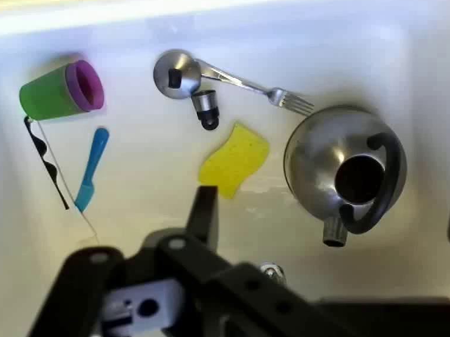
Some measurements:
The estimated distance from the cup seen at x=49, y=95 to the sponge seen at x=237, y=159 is 8.8 in.
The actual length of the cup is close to 3.6 in.
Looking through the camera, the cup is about 18.2 in away.
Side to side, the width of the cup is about 2.0 in.
